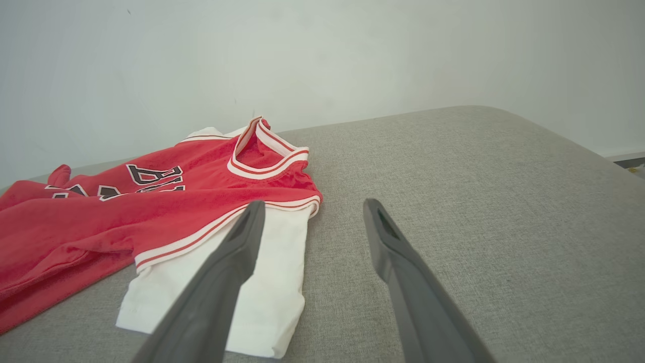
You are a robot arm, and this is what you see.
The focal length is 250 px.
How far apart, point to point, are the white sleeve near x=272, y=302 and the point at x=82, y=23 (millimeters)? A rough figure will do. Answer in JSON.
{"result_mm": 694}
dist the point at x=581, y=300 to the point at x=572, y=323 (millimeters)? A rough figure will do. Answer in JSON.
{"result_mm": 20}
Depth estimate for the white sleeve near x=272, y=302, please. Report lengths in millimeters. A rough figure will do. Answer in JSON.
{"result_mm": 168}
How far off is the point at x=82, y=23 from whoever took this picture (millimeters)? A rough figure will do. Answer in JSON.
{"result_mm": 467}
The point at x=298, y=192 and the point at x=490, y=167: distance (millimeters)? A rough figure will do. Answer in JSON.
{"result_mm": 209}
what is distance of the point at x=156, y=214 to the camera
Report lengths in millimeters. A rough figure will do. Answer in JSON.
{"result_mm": 233}
